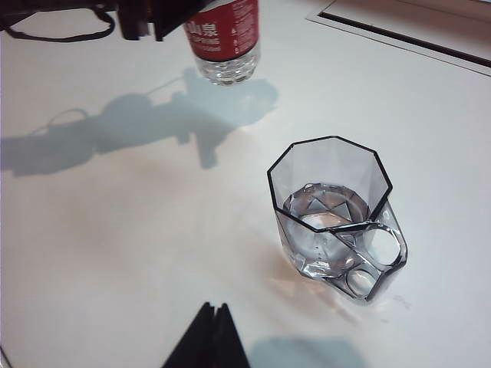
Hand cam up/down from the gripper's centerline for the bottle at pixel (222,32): up
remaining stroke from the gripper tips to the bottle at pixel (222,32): 0.249 meters
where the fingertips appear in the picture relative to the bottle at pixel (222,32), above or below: below
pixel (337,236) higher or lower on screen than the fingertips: higher
